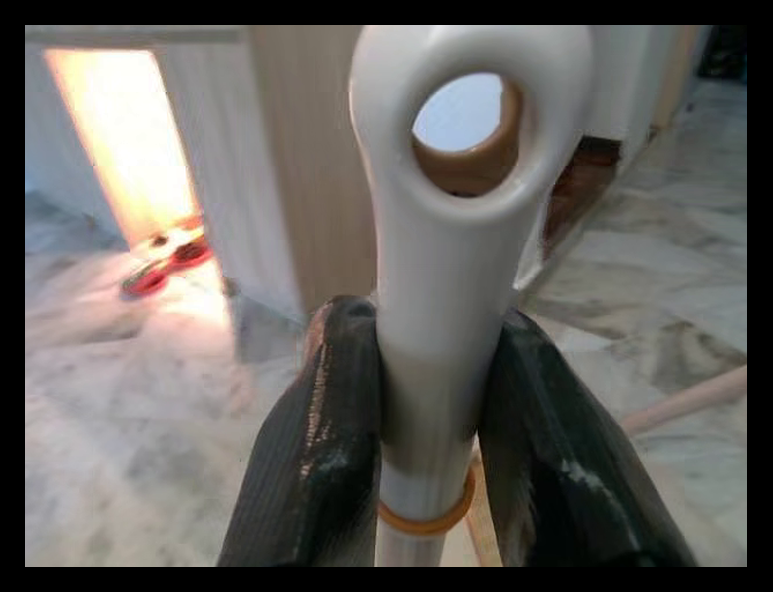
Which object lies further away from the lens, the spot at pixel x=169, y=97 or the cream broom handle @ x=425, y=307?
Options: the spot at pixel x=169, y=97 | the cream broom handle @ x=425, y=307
the spot at pixel x=169, y=97
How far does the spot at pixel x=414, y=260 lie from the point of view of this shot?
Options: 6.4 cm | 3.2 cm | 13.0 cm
6.4 cm
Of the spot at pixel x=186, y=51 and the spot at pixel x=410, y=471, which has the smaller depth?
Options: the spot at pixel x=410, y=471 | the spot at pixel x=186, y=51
the spot at pixel x=410, y=471
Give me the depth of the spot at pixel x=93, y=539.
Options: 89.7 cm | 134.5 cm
89.7 cm
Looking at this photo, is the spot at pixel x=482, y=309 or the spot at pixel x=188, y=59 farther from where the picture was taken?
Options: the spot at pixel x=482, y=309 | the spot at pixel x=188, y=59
the spot at pixel x=188, y=59
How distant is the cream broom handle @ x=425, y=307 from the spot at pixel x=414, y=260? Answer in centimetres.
0.8 cm.
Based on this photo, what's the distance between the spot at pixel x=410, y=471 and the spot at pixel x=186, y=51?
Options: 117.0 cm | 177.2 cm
117.0 cm
